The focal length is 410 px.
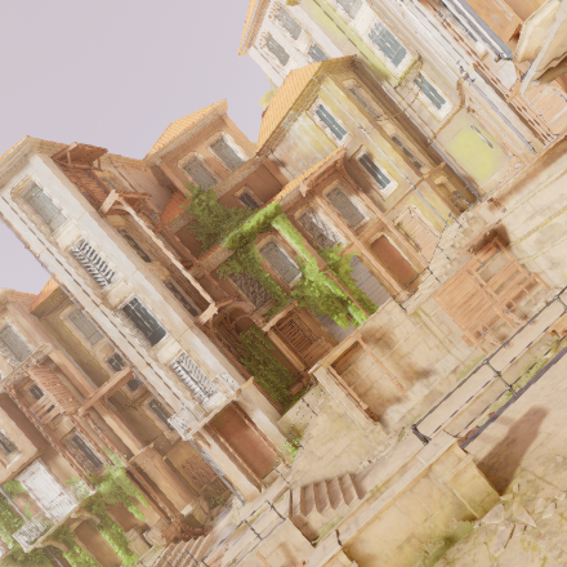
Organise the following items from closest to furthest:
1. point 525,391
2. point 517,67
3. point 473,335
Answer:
point 517,67 → point 525,391 → point 473,335

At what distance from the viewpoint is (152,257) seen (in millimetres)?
23637

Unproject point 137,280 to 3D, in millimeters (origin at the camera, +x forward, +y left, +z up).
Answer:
(21056, 7158, 55)

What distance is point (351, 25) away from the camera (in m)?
25.8

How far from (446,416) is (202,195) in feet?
62.3

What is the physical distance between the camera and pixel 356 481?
16.1m

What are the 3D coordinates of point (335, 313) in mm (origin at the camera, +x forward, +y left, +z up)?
(23032, -2992, -1779)

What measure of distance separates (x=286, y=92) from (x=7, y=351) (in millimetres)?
22882

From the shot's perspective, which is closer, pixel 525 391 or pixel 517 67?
pixel 517 67

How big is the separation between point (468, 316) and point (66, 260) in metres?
19.6

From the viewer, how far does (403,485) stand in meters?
5.97

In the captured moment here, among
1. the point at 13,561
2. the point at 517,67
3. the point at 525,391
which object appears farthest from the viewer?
the point at 13,561

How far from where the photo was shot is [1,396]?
24479 millimetres

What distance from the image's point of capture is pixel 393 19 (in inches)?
933

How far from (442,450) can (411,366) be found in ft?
40.3

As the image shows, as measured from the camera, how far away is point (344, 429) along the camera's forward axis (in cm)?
1730

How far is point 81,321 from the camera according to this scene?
89.3 ft

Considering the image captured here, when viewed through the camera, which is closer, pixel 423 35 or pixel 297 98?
pixel 423 35

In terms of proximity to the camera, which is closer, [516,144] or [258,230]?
[516,144]

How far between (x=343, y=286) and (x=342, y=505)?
38.8 feet

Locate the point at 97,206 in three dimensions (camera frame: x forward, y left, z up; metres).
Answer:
(22.57, 9.55, 3.84)

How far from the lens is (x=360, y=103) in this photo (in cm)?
2439

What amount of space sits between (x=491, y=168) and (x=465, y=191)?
5.85 ft
